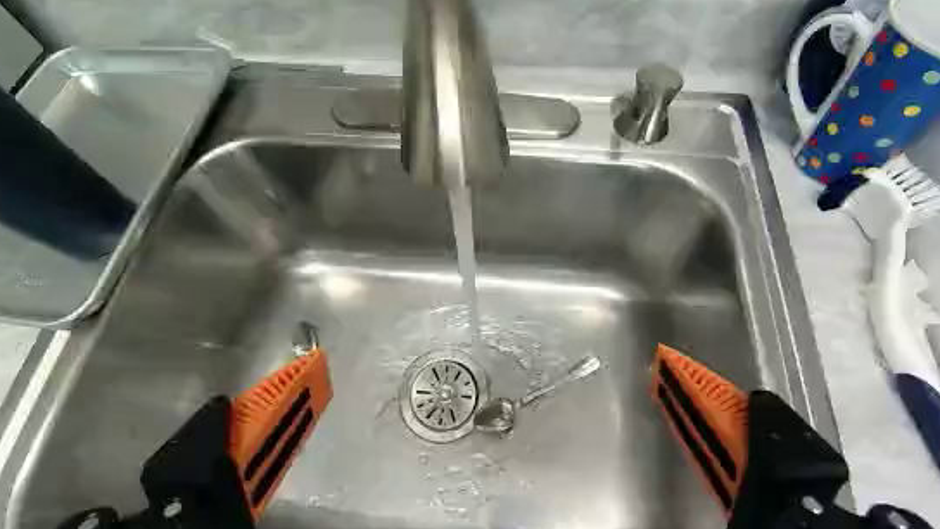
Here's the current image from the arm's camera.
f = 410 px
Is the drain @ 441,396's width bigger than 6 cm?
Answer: yes
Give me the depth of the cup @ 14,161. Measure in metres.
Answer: 0.282 m
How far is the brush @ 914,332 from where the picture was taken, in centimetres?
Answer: 30.9 cm
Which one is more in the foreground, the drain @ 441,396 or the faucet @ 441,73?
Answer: the faucet
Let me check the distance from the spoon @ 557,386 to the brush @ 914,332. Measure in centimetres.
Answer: 32.9 cm
